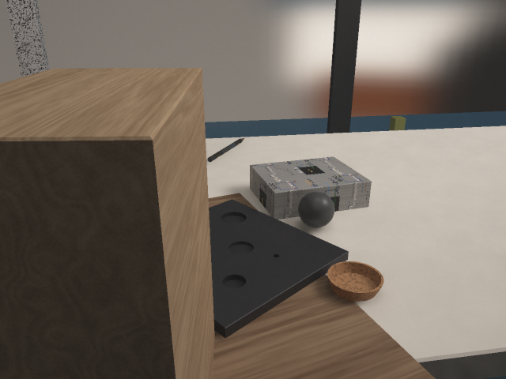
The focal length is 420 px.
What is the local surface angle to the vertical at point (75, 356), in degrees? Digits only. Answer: 0
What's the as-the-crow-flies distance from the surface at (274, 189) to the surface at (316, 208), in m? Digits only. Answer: 0.063
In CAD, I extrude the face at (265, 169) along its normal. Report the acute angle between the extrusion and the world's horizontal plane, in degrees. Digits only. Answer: 90
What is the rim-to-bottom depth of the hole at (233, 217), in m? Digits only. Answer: 0.005
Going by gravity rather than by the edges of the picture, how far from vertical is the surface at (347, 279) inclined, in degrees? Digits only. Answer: 90
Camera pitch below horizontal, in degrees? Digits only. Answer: 23
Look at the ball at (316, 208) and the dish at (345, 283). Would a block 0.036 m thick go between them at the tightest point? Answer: yes
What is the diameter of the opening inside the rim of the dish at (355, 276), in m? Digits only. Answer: 0.046
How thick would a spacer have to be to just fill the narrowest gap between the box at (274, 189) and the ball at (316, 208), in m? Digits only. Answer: 0.006
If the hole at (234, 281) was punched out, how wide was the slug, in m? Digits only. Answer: 0.022
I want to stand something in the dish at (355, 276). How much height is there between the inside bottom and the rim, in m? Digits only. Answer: 0.010
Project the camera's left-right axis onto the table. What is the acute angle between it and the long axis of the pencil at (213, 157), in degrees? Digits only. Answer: 67
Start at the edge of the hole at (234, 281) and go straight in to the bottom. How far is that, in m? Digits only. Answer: 0.006
